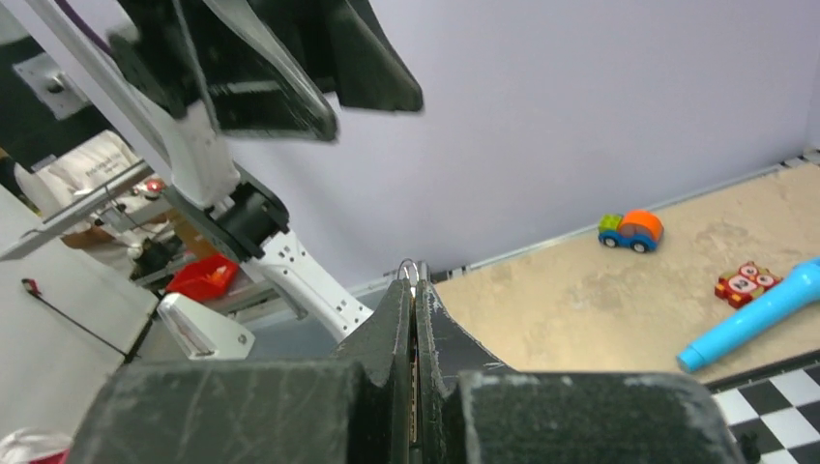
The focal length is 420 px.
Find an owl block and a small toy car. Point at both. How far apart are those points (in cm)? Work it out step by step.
Owl block: at (744, 284), depth ≈ 57.0 cm
Small toy car: at (633, 229), depth ≈ 69.5 cm
Gap across the image ≈ 11.8 cm
Depth gap = 69.5 − 57.0 = 12.5 cm
Total distance = √(gap across the image² + depth gap²) = √(11.8² + 12.5²) = 17.2 cm
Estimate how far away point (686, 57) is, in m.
0.664
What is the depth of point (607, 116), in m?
0.722
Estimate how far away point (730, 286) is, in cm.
57.6
